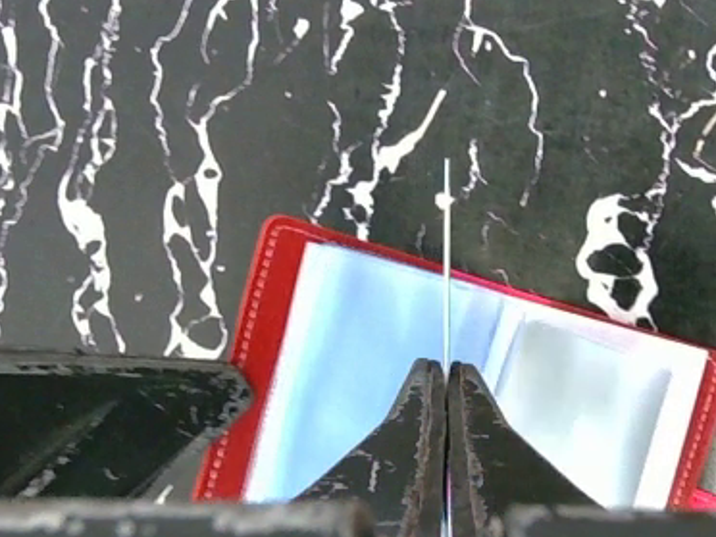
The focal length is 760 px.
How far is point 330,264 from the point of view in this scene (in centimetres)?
21.3

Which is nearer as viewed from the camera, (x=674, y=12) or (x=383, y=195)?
(x=674, y=12)

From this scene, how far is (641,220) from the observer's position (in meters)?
0.23

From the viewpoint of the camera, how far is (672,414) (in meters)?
0.21

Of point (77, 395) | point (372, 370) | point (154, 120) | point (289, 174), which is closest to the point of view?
point (77, 395)

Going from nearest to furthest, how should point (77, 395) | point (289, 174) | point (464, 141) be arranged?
point (77, 395)
point (464, 141)
point (289, 174)

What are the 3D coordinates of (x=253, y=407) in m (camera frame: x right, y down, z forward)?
(-0.028, 0.038, 0.212)

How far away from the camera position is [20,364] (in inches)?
6.78

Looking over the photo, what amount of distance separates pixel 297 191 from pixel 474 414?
186 mm

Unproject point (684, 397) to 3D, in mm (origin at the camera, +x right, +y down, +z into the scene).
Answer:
(97, 39, 214)

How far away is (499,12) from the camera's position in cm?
25.9

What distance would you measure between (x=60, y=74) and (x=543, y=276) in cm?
22.8

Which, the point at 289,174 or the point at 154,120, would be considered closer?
the point at 289,174

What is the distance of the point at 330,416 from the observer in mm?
214

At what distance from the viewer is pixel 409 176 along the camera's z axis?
0.27 metres

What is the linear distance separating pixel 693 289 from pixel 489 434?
0.15 meters

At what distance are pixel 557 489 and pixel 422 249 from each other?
18.2 cm

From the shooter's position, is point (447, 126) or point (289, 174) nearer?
point (447, 126)

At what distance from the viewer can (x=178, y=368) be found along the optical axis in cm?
19.8

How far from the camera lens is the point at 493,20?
0.852 feet

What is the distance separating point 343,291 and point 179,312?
110 mm

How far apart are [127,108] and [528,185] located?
17.2cm

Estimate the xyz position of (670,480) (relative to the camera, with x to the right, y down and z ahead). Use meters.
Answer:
(0.093, 0.063, 0.213)
